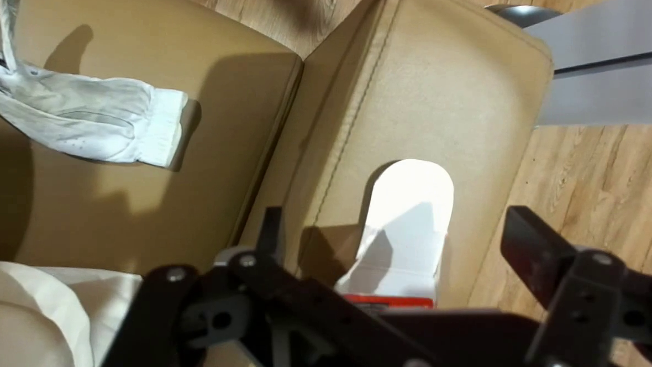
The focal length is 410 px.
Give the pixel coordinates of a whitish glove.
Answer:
(91, 115)

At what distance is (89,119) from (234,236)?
0.177 m

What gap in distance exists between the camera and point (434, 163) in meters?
0.194

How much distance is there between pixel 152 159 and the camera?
36.8cm

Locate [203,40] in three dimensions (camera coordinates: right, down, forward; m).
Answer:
(-0.120, -0.141, 0.395)

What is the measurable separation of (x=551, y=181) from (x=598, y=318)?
1.098 m

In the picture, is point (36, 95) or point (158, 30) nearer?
point (36, 95)

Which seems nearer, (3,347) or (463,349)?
(463,349)

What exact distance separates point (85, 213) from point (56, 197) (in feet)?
0.090

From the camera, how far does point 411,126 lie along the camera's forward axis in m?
0.195

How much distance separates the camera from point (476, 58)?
20.0cm

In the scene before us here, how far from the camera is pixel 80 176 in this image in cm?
36.5

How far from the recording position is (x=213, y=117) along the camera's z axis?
0.396 m

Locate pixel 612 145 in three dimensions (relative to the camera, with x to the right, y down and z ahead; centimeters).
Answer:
(75.8, -10.2, 108.4)

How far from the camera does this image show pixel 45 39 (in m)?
0.348

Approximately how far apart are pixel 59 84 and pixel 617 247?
4.339 ft

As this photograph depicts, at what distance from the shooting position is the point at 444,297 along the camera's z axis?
20.8 centimetres

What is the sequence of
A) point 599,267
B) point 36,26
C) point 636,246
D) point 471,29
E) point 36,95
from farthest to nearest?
point 636,246
point 36,26
point 36,95
point 471,29
point 599,267
